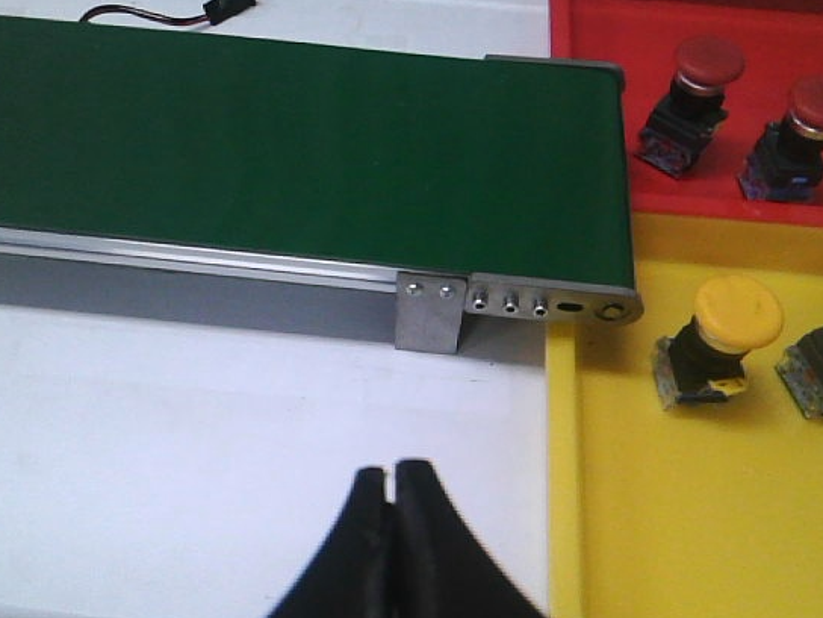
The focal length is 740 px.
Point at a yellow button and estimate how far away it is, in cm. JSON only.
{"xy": [740, 314], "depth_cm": 32.3}
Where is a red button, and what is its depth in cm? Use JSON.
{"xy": [710, 59], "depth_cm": 41.2}
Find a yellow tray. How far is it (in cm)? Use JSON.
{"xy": [713, 526], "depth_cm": 35.1}
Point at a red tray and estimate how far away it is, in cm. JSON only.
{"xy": [801, 24], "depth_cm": 54.9}
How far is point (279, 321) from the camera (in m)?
0.41
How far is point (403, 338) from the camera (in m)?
0.39
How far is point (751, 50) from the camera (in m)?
0.53
